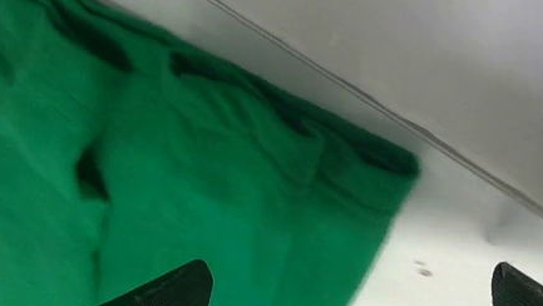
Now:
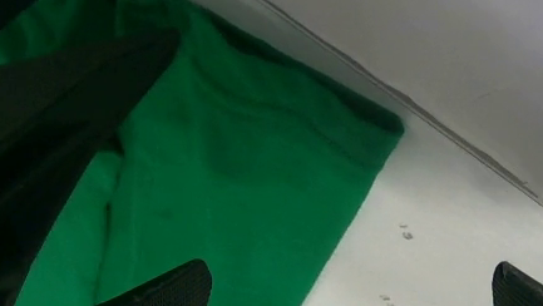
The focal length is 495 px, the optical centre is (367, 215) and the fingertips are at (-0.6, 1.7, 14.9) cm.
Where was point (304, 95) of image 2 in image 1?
[309, 138]
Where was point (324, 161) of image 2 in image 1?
[333, 207]
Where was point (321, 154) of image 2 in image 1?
[330, 201]
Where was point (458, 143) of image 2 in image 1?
[479, 174]
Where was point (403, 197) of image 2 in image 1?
[421, 237]
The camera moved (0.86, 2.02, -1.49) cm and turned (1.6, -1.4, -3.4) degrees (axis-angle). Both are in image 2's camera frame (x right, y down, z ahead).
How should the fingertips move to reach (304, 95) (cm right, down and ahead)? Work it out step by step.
Same point in image 1: (309, 138)
Lens distortion: small
Without the rotation = (309, 138) rotated by (-1.6, 1.4, 3.4) degrees = (326, 149)
Shift in y = 149 - 95 = 54 px
Pixels from centre = 149 - 215 = -66 px
Depth = (focal length * move down - pixels from centre * move ahead) / shift = (495 * 2.02 - (-66) * (-1.49)) / 54 = (999.9 - 98.34) / 54 = 901.56 / 54 = 16.7 cm
Right of the camera = (x - centre x) * depth / focal length = (304 - 367) * 16.7 / 495 = -2.1 cm
Down from the camera = (y - centre y) * depth / focal length = (95 - 215) * 16.7 / 495 = -4.0 cm
From the fingertips = (right, down, depth) - fingertips = (-2.1, -4.0, 16.7) - (-0.6, 1.7, 14.9) = (-1.5, -5.7, 1.8) cm
Would the fingertips close on that exact spot? no
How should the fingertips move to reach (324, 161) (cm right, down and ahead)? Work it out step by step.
Same point in image 1: (333, 207)
Lens distortion: small
Without the rotation = (333, 207) rotated by (-1.6, 1.4, 3.4) degrees = (345, 219)
Shift in y = 219 - 161 = 58 px
Pixels from centre = 219 - 215 = 4 px
Depth = (focal length * move down - pixels from centre * move ahead) / shift = (495 * 2.02 - 4 * (-1.49)) / 58 = (999.9 - (-5.96)) / 58 = 1005.86 / 58 = 17.3 cm
Right of the camera = (x - centre x) * depth / focal length = (324 - 367) * 17.3 / 495 = -1.5 cm
Down from the camera = (y - centre y) * depth / focal length = (161 - 215) * 17.3 / 495 = -1.9 cm
From the fingertips = (right, down, depth) - fingertips = (-1.5, -1.9, 17.3) - (-0.6, 1.7, 14.9) = (-0.9, -3.6, 2.4) cm
Would the fingertips close on that exact spot? no
